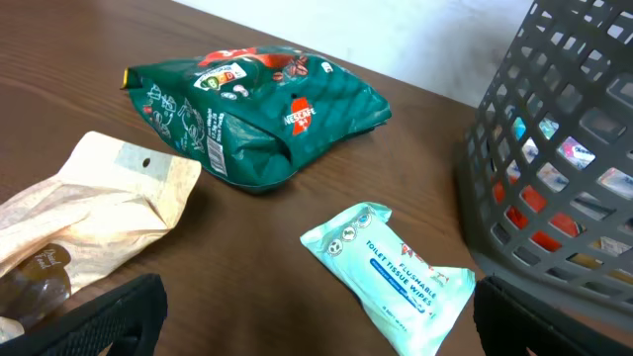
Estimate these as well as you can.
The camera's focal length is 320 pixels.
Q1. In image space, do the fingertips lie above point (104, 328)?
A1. yes

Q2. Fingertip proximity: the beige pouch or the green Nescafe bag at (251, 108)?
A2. the beige pouch

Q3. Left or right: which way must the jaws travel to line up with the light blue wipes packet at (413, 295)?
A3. right

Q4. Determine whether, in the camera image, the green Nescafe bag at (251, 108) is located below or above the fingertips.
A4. above

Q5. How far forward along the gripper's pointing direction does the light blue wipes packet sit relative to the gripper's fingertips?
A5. 92 millimetres

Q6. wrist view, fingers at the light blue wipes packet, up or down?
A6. down

